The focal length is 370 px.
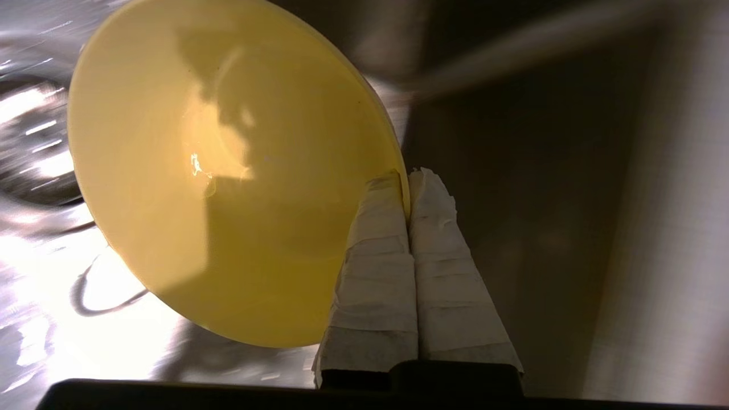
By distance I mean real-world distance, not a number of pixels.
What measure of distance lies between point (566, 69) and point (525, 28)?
0.105ft

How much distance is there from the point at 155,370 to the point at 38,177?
15.4cm

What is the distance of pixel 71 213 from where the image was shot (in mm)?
240

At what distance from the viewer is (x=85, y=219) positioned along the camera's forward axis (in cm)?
24.5

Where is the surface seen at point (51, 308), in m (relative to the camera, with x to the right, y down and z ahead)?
(-0.208, 0.068, 0.239)

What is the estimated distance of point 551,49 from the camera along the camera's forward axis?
18.8cm

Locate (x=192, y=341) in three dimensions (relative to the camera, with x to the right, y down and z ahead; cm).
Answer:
(-13.1, 10.2, 27.4)

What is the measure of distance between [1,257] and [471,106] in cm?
31.3

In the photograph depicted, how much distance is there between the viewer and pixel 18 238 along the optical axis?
230 mm

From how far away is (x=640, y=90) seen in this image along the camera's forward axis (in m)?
0.157

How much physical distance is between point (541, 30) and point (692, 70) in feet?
0.223

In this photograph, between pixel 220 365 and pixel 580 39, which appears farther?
pixel 220 365

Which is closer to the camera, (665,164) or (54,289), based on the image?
(665,164)

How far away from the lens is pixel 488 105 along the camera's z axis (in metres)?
0.227

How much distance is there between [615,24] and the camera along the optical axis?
0.163 metres

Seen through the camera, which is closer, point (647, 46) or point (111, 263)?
point (647, 46)

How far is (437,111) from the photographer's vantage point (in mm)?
270

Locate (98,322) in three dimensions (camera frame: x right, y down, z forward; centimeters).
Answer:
(-18.5, 8.0, 25.0)

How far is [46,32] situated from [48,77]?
0.027 meters

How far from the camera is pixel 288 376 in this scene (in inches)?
11.88

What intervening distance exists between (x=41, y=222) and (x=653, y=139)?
13.62 inches
